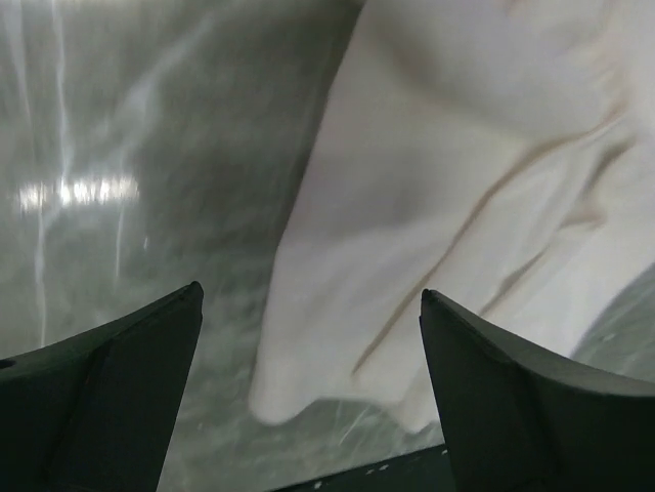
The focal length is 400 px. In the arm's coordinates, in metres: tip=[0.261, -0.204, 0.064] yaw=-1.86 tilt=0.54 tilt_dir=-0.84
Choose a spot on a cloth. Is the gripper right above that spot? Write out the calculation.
Cloth: pixel (481, 169)
Spot straight below the gripper: (283, 243)
Gap right in the picture: about 0.103 m
Gap up in the picture: about 0.031 m
Picture right, in the arm's axes = (cos(yaw), sin(yaw)) = (cos(-1.86), sin(-1.86)) = (-0.285, -0.958)
Picture up, in the arm's axes = (-sin(yaw), cos(yaw)) = (0.958, -0.285)
Move = gap right * picture right + gap up * picture up = 0.103 * (-0.285, -0.958) + 0.031 * (0.958, -0.285) = (0.000, -0.108) m
Target = tip + move = (0.261, -0.204) + (0.000, -0.108) = (0.261, -0.312) m
Length of the move = sqrt(0.000^2 + (-0.108)^2) = 0.108 m
Lined up (within 0.02 m)? 0.108 >= 0.02, so no
